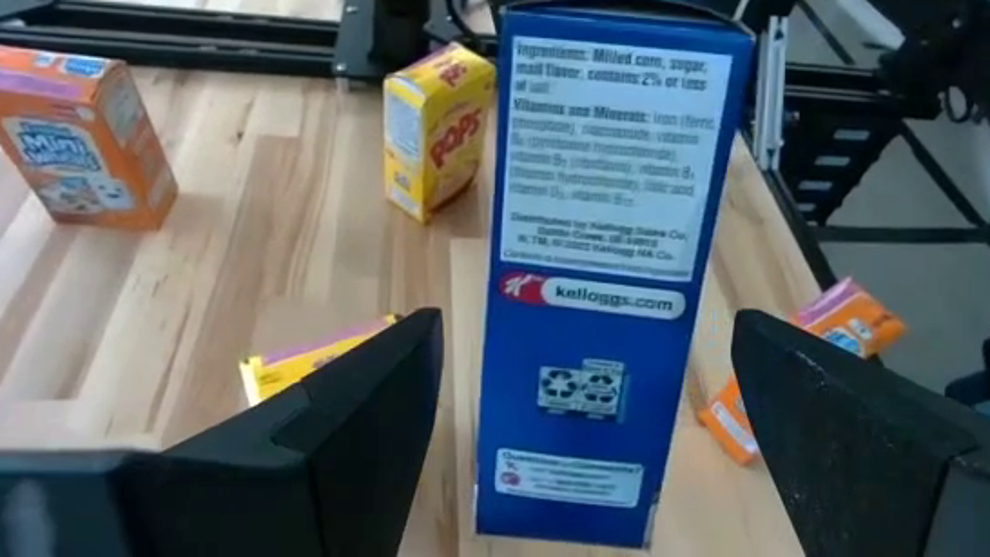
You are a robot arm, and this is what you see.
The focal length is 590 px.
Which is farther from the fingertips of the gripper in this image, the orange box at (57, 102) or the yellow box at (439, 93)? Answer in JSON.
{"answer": "orange box"}

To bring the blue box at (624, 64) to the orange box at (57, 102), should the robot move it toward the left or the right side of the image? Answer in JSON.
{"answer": "left"}

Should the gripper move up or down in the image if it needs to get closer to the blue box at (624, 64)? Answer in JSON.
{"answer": "up"}

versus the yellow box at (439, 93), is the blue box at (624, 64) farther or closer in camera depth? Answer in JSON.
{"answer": "closer"}

